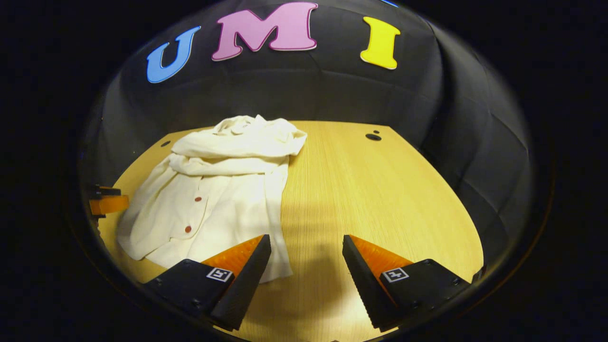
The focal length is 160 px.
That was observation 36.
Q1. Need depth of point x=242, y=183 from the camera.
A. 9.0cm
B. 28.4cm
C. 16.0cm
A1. B. 28.4cm

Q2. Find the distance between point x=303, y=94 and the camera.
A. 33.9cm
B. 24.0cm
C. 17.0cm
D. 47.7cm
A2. D. 47.7cm

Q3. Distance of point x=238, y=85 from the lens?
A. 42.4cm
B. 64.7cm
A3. A. 42.4cm

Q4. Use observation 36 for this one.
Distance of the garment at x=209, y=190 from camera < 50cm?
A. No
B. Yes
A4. B. Yes

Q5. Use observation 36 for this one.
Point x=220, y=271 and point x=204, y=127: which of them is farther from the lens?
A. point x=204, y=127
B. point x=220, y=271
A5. A. point x=204, y=127

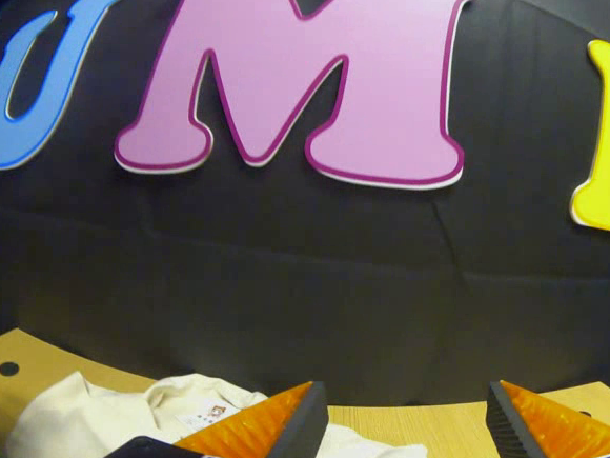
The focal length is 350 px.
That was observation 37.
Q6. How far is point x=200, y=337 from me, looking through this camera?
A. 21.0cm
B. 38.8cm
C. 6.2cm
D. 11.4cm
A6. B. 38.8cm

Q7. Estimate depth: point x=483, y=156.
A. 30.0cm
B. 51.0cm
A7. A. 30.0cm

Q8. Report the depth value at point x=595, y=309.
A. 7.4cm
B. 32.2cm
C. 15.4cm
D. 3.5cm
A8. B. 32.2cm

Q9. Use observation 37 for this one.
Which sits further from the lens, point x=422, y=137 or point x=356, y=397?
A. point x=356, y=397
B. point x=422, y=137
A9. A. point x=356, y=397

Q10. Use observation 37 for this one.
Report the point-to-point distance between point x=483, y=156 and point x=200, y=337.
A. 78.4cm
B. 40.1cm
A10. B. 40.1cm

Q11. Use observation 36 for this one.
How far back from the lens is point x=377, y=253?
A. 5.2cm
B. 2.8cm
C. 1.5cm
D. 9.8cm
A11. D. 9.8cm

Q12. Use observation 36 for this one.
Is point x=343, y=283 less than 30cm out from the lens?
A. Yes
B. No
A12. A. Yes

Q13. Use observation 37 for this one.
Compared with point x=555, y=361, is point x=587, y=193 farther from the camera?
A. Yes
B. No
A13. B. No

